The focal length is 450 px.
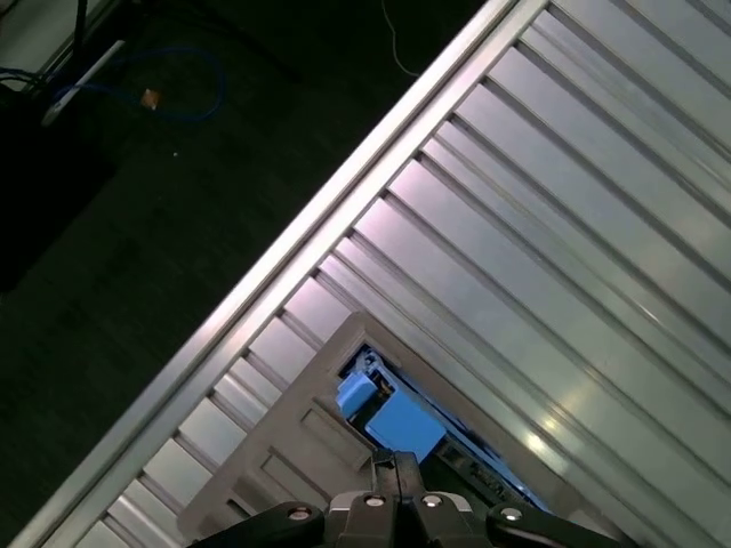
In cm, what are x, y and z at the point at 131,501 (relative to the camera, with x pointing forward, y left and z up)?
(33.1, 17.3, -16.5)

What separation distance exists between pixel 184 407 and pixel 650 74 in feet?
1.431

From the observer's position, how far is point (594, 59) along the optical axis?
0.347 m

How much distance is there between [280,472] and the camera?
0.317 metres

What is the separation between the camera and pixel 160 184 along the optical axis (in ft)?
3.813

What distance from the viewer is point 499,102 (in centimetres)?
34.7

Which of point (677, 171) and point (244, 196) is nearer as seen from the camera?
point (677, 171)

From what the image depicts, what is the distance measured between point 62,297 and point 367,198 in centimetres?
112.0

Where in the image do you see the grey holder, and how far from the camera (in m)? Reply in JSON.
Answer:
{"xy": [287, 446], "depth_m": 0.324}

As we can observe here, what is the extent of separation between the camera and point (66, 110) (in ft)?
3.826

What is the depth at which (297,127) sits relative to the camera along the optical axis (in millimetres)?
1173

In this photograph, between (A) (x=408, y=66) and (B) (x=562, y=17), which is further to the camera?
(A) (x=408, y=66)

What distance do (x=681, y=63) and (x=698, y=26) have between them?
0.030m

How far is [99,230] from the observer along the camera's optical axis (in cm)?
115.2

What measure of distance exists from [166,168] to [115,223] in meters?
0.191

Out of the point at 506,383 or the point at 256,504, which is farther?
the point at 506,383

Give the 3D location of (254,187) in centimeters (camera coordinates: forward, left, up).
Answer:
(116.0, 28.8, 23.6)

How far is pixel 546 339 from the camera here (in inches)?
13.34
